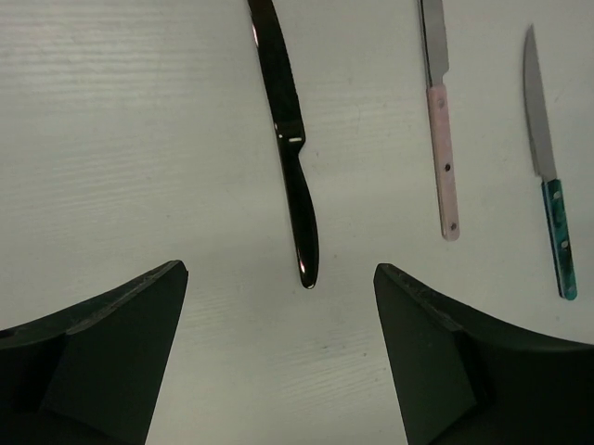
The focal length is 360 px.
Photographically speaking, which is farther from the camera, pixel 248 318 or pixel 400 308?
pixel 248 318

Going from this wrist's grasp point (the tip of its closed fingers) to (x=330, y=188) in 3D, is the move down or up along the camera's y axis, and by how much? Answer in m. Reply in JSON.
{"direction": "up", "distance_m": 0.044}

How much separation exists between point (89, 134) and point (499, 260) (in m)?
0.316

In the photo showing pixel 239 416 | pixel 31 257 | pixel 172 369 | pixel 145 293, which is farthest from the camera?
pixel 239 416

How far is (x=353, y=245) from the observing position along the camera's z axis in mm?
265

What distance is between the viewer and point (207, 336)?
9.98 inches

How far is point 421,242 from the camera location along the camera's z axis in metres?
0.279

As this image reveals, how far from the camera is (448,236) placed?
28.2 cm

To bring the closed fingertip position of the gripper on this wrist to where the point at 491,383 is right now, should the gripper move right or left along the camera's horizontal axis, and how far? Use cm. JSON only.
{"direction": "right", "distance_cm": 4.1}

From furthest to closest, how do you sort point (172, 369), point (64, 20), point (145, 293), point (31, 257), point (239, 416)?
point (239, 416) > point (172, 369) > point (31, 257) > point (64, 20) > point (145, 293)

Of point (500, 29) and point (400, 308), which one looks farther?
point (500, 29)

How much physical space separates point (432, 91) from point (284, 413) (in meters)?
0.265

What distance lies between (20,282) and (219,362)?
136mm

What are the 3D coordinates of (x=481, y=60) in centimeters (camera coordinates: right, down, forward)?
(13.5, -12.1, 25.8)

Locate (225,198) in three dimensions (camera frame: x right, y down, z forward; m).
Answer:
(-0.044, -0.019, 0.236)

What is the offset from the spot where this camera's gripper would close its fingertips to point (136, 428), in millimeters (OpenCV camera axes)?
(-41, 42, -43)

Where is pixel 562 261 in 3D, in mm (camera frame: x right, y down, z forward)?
(235, 29, 312)

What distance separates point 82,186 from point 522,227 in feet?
1.078

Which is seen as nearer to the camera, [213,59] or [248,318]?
[213,59]

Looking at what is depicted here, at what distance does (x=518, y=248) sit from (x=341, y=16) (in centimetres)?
23.3

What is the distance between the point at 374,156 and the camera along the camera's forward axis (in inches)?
10.01

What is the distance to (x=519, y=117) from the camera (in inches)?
10.86

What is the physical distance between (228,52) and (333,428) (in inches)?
11.53

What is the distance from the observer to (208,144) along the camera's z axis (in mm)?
226

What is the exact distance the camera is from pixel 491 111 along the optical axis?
0.882ft

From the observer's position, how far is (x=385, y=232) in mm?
269

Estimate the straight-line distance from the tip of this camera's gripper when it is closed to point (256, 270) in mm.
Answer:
105
